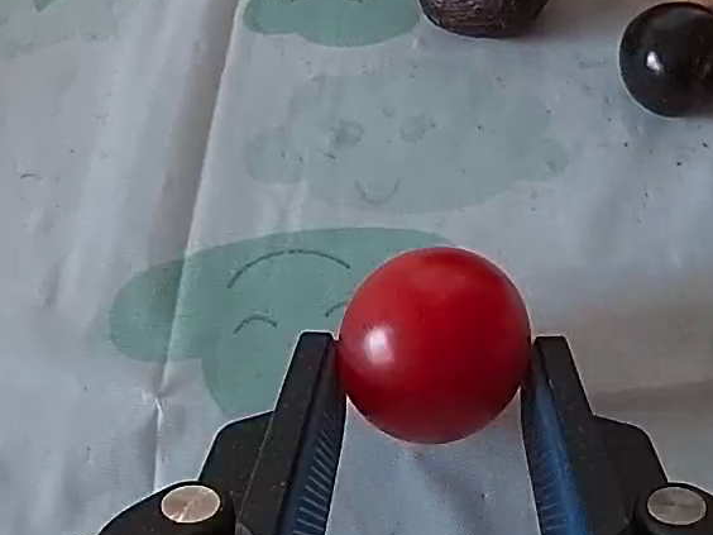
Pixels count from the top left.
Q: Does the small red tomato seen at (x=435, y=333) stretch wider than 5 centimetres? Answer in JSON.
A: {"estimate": false}
